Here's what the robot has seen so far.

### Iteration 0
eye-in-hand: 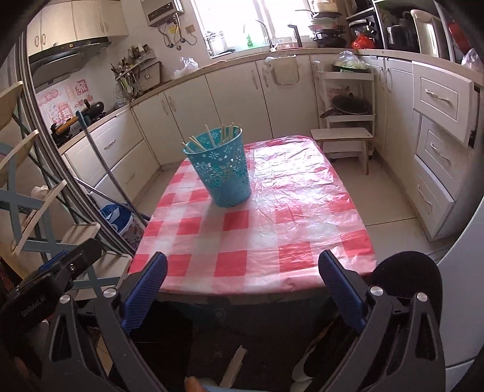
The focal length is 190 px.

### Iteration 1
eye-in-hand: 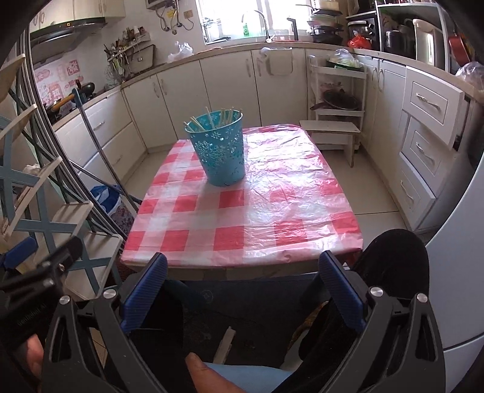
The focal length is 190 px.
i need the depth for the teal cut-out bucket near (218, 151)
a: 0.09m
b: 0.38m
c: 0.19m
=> b
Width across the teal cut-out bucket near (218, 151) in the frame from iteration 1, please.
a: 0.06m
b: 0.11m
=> b
